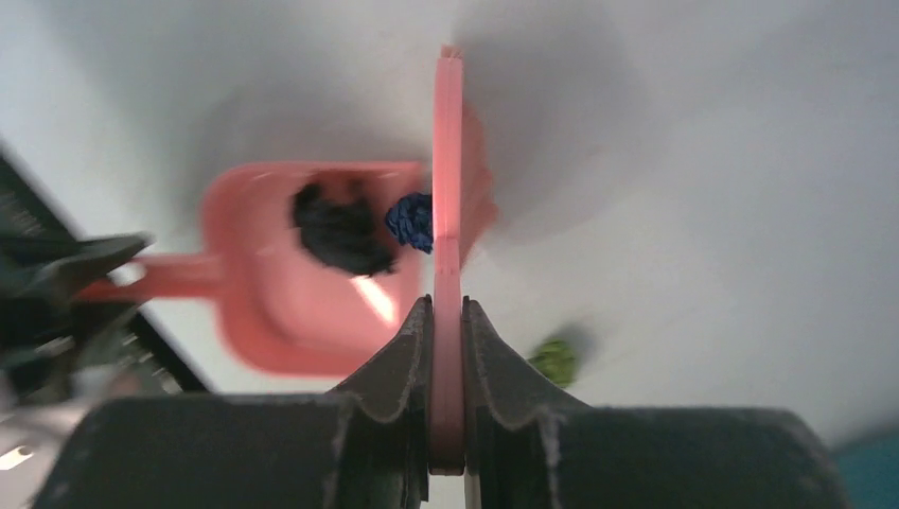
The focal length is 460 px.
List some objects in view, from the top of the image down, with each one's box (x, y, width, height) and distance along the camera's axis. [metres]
dark blue crumpled object: [385, 192, 49, 61]; 0.255 m
green crumpled object: [528, 337, 51, 51]; 0.279 m

